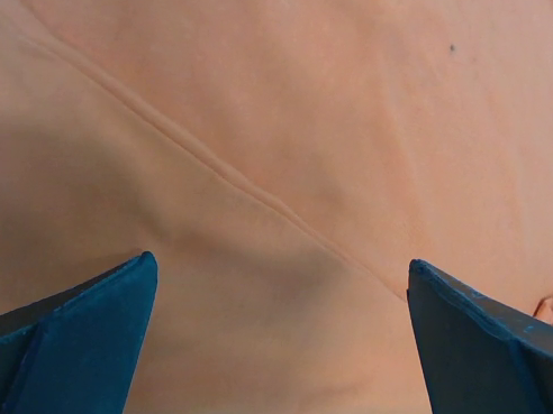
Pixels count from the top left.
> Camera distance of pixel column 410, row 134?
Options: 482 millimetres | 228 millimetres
228 millimetres
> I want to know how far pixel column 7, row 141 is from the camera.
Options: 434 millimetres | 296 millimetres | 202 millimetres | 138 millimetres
138 millimetres
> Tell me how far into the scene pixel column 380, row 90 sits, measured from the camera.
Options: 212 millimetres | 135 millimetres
212 millimetres
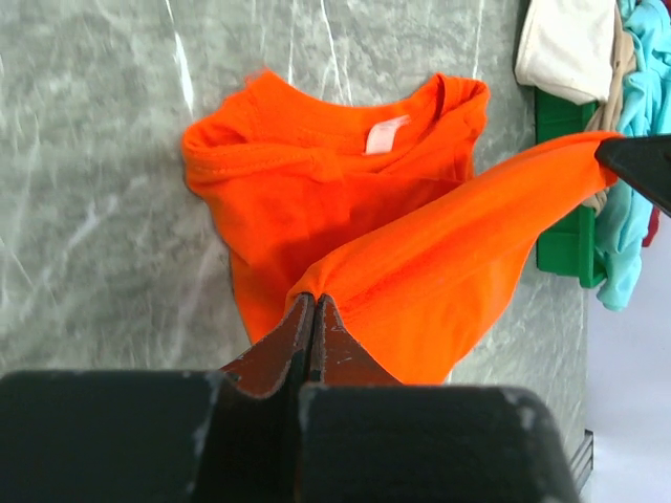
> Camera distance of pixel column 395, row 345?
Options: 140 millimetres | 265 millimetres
265 millimetres
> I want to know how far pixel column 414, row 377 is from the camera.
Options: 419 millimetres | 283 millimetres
283 millimetres
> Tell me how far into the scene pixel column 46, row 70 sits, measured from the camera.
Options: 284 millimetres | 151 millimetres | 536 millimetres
151 millimetres
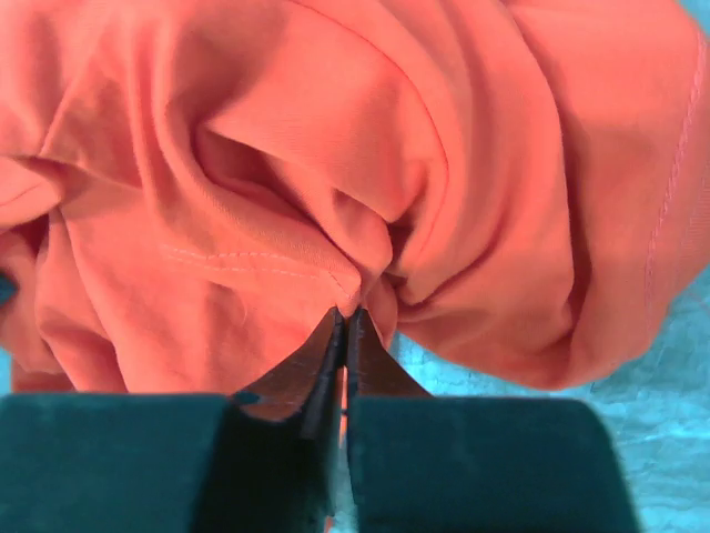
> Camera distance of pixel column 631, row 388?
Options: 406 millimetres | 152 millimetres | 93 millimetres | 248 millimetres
152 millimetres
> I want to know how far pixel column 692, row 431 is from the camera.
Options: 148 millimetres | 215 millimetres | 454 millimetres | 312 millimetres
148 millimetres
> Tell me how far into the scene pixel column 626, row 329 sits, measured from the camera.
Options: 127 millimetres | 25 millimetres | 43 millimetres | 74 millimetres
127 millimetres
